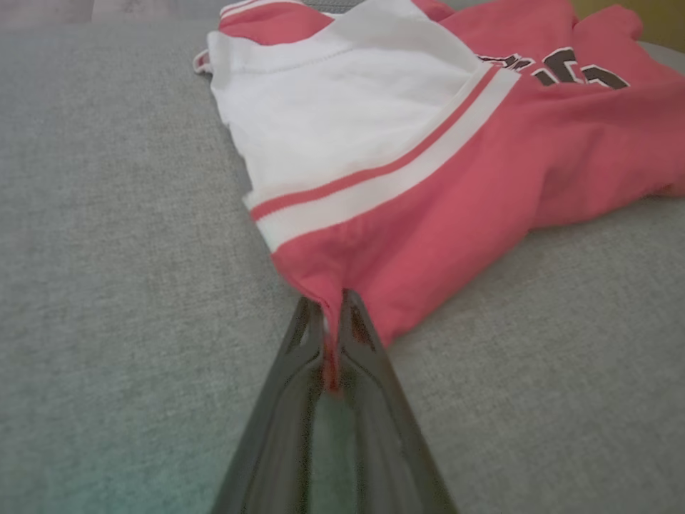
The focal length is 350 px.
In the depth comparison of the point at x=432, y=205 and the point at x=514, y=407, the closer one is the point at x=514, y=407.
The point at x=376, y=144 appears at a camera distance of 144mm.
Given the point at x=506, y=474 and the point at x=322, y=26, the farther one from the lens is the point at x=322, y=26.
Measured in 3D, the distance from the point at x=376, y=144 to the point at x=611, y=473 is 133mm.
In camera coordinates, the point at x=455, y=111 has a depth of 156mm.
